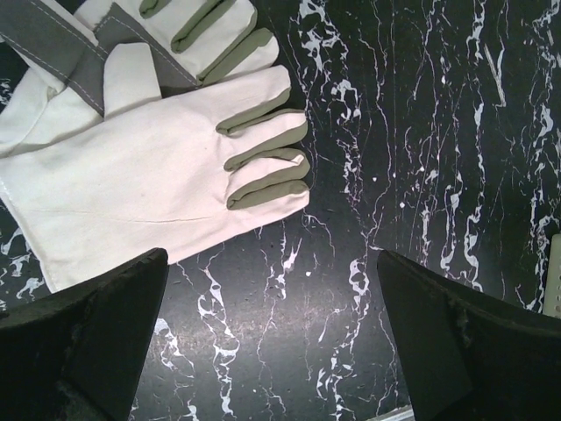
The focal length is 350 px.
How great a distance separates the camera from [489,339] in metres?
0.072

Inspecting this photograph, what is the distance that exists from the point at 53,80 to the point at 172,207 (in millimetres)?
129

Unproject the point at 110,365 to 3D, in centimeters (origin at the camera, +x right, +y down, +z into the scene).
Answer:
(-4.8, 4.4, 10.0)

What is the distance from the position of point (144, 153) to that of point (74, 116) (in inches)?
2.27

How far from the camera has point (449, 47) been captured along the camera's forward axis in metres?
0.394

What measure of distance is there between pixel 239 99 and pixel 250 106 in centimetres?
1.1

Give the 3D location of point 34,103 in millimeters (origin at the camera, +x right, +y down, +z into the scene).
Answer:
(-180, -82, 255)

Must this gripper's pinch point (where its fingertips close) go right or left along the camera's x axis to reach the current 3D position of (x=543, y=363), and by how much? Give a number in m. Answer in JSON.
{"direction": "right", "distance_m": 0.047}

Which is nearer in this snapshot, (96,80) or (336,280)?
(96,80)

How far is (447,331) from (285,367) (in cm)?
30.6

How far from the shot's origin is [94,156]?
0.265 metres

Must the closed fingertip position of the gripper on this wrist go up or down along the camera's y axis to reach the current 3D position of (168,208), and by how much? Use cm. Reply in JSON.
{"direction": "up", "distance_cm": 2.3}

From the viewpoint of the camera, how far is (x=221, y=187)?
309 mm

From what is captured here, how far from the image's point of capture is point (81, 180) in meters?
0.266

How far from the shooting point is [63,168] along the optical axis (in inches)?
10.22

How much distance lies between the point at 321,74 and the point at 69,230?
269 mm

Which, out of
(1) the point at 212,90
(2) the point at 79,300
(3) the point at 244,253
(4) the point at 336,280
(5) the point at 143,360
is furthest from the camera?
(4) the point at 336,280

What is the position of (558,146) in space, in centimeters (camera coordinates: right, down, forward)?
(40.0, -9.4, 47.6)

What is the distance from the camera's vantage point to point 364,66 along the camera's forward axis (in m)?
0.359

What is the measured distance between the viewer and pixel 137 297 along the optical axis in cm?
11.8

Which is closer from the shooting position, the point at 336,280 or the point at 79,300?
the point at 79,300

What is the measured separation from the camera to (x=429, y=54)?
1.266 ft

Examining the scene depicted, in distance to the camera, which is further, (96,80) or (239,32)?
(239,32)

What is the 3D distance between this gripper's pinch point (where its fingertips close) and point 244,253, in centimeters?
18.9

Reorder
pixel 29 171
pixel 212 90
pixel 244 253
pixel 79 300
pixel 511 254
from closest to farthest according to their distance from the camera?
1. pixel 79 300
2. pixel 29 171
3. pixel 212 90
4. pixel 244 253
5. pixel 511 254

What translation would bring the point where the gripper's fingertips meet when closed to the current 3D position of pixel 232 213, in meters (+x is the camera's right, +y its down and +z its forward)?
(-0.037, -0.019, 0.166)

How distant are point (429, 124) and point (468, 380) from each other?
371 millimetres
